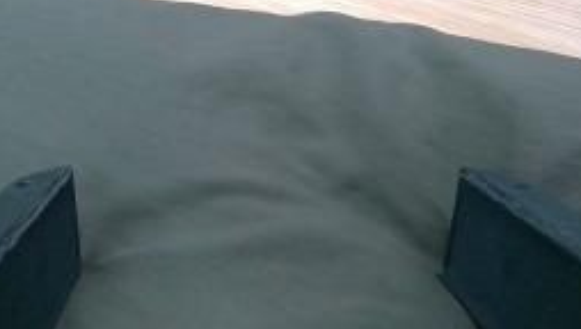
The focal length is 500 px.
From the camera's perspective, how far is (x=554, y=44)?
193 mm

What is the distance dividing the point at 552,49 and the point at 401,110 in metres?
0.077

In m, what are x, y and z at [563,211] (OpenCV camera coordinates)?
(0.043, 0.008, 0.086)

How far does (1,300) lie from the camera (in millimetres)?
65

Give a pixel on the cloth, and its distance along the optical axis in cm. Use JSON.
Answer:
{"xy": [252, 106], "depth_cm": 16.1}

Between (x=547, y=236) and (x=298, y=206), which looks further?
(x=298, y=206)

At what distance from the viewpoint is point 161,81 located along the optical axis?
165 mm

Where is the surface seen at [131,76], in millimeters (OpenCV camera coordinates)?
(-55, -31, 167)

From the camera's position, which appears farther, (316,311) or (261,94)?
(261,94)

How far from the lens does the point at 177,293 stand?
4.14 inches

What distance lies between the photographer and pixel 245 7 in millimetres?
209

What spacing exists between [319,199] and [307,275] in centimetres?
2.7

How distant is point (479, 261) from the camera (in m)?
0.097

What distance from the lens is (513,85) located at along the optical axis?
15.4 centimetres

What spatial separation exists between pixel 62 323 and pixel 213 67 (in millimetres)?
101

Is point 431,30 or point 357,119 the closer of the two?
point 357,119

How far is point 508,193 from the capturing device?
0.302ft
